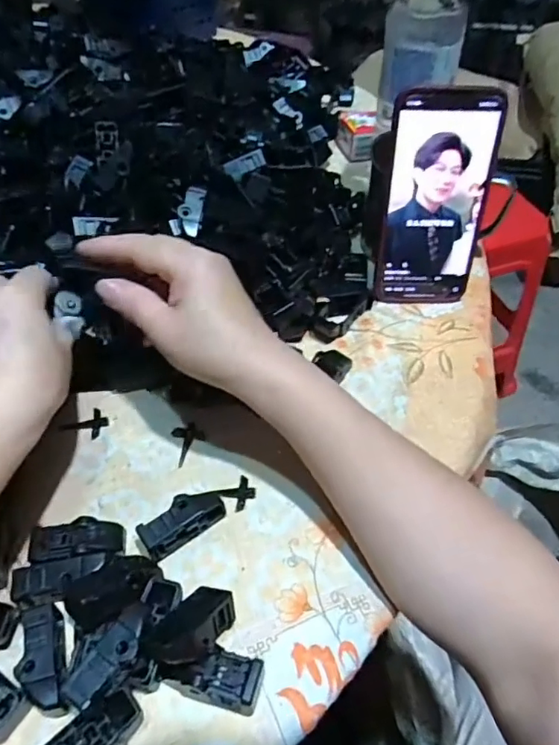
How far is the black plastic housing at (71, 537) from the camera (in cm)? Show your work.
Edge pixels: (28, 543), (125, 532)
Physical size across the line of sight ≈ 5.5 cm
Size in the image = √((125 − 28)² + (543 − 532)²) = 98 px
Focal length ≈ 550 px
Depth = focal length × physical size / size in the image = 550 × 5.5 / 98 = 30.9 cm
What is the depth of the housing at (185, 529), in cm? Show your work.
Edge pixels: (143, 545), (218, 494)
Physical size across the line of sight ≈ 5.2 cm
Size in the image = √((218 − 143)² + (545 − 494)²) = 91 px
Depth = focal length × physical size / size in the image = 550 × 5.2 / 91 = 31.4 cm
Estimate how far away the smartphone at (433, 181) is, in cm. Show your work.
Edge pixels: (452, 86), (427, 302)
Physical size across the line of sight ≈ 16.1 cm
Size in the image = √((452 − 427)² + (302 − 86)²) = 217 px
Depth = focal length × physical size / size in the image = 550 × 16.1 / 217 = 40.8 cm
